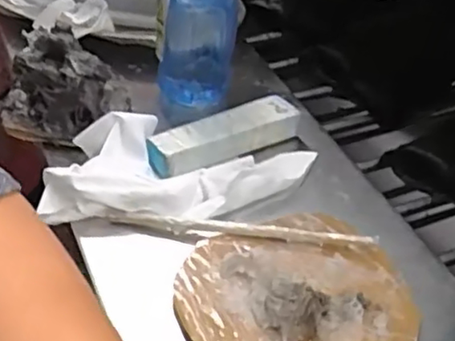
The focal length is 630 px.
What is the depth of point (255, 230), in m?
0.458
